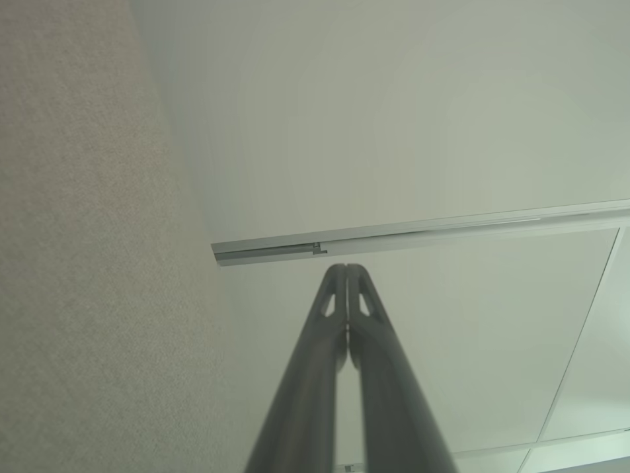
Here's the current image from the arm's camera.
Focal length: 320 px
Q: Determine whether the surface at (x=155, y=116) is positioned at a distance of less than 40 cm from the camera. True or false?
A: True.
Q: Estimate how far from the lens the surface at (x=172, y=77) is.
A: 59.3 cm.
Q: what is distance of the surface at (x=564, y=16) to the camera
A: 53.5 cm.
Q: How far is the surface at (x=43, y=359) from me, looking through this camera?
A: 17.0 cm.
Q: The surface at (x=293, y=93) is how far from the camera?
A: 60.6 cm.
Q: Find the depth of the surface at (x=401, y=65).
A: 58.3 cm.
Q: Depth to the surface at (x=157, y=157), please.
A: 30.9 cm.
